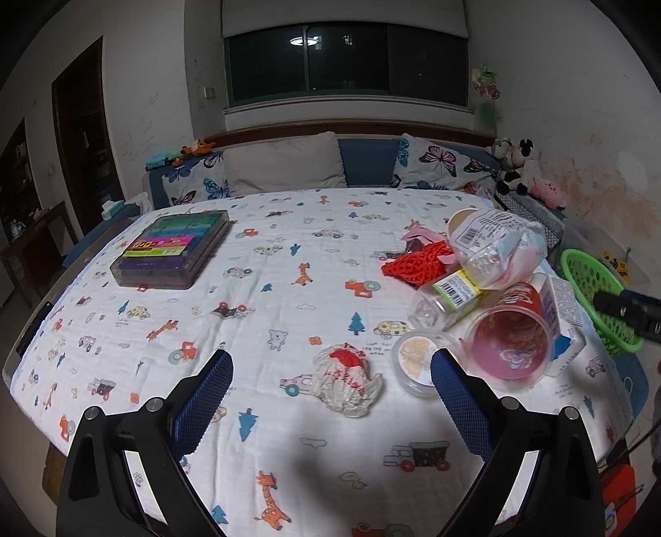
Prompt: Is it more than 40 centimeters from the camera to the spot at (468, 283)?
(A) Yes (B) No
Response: B

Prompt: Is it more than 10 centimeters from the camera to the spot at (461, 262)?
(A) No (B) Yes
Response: B

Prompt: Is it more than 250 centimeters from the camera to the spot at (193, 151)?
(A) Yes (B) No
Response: B

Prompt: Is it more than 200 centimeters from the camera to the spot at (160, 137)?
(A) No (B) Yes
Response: A

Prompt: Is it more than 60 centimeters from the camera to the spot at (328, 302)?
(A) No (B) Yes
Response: A

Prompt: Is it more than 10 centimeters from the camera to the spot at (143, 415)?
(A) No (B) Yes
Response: A

